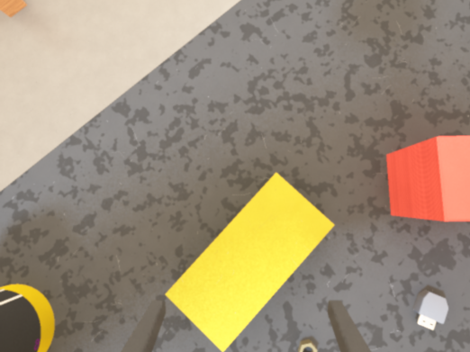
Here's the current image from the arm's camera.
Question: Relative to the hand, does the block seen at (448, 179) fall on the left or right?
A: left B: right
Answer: B

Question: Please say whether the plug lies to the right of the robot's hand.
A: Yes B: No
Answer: A

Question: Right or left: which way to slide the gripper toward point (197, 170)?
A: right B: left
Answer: B

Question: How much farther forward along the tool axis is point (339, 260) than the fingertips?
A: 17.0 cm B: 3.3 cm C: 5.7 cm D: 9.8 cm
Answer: D

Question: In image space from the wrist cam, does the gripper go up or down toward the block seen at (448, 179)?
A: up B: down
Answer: A

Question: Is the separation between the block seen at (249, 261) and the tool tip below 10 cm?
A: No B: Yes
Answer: B

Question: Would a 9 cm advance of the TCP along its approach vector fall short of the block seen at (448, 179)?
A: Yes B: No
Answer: B

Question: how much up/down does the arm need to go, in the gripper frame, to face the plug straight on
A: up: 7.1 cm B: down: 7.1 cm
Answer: B

